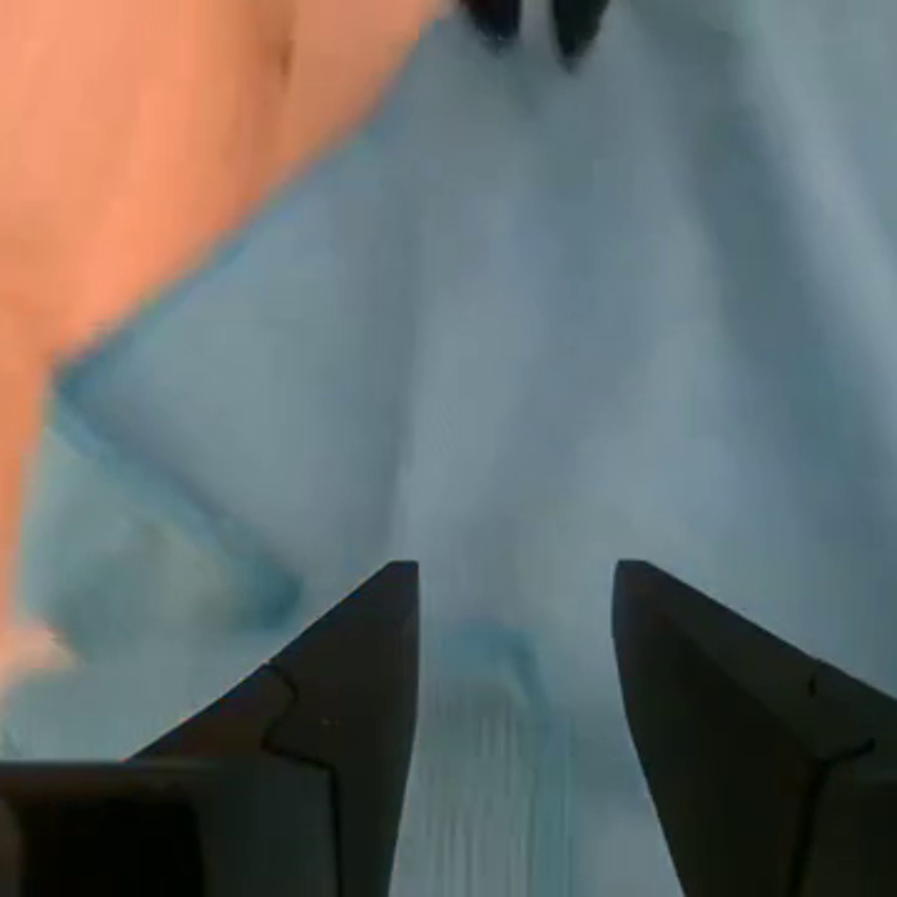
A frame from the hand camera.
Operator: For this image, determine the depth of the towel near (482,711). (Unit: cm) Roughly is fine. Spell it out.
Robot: Sixteen centimetres.
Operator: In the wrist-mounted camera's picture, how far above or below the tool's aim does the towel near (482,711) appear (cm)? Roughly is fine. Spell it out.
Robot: Five centimetres down.
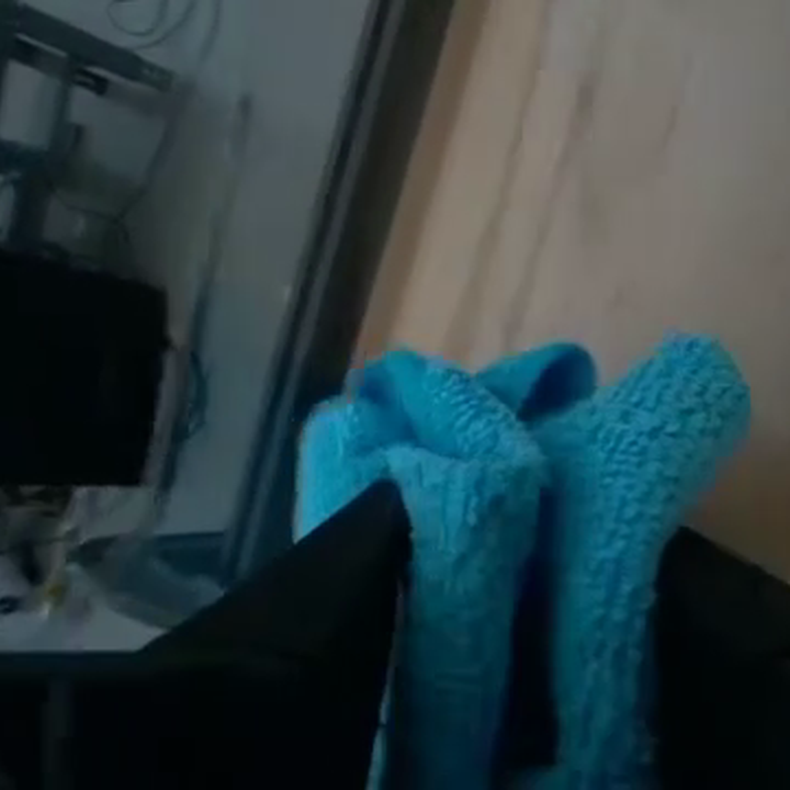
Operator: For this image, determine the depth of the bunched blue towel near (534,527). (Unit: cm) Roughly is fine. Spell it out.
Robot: Eight centimetres.
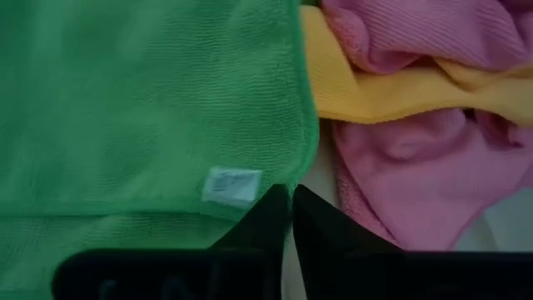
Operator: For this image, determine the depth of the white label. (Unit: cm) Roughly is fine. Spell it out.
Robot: Twelve centimetres.
